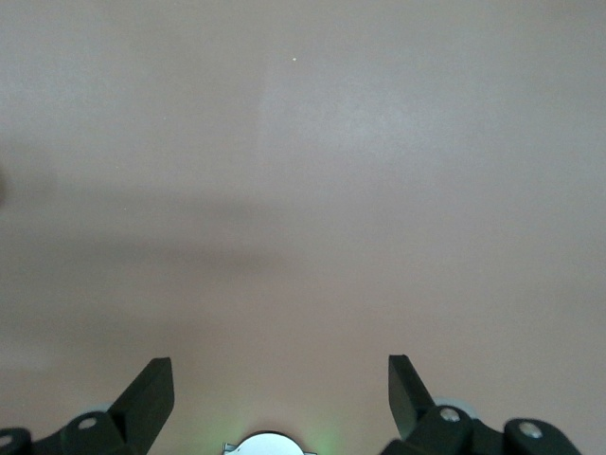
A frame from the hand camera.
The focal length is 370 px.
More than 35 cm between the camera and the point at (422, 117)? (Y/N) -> Y
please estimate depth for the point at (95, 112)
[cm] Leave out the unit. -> 59
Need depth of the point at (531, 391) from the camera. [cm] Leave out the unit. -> 69
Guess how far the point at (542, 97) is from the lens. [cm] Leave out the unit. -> 59
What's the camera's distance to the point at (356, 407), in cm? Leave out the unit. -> 70
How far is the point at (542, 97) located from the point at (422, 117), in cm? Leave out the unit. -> 20
